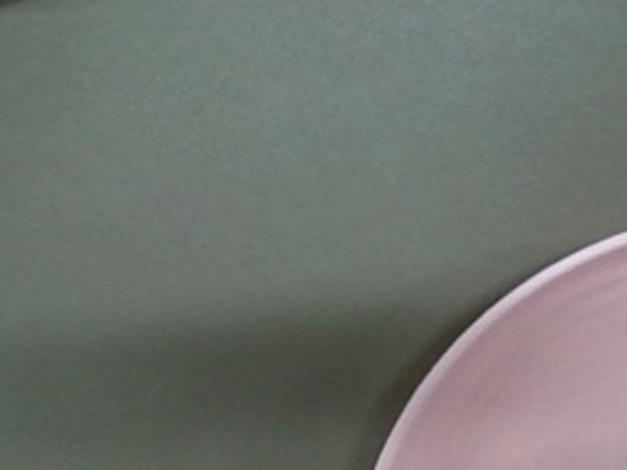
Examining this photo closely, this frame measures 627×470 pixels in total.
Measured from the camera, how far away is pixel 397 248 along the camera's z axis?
256 mm

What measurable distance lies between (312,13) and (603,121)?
0.084 m

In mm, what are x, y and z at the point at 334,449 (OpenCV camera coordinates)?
(6, 59, 260)

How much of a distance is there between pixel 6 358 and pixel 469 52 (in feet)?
0.492

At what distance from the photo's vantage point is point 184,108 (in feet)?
0.841

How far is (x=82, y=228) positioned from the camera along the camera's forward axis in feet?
0.851

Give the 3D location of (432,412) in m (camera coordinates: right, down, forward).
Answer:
(0.030, 0.045, 0.241)

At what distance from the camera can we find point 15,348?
0.859 feet

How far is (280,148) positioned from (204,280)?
1.62 inches

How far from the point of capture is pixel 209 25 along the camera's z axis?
0.836 feet

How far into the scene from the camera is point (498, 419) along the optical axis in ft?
0.835

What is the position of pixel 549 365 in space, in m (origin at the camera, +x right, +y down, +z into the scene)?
(0.064, 0.035, 0.253)

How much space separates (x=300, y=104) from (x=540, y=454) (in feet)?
0.378

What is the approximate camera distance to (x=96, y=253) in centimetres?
25.9

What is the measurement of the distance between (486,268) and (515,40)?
2.43 inches

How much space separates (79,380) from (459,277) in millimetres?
107

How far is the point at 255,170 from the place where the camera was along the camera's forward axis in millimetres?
257

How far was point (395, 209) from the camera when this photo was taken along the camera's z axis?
25.6 centimetres
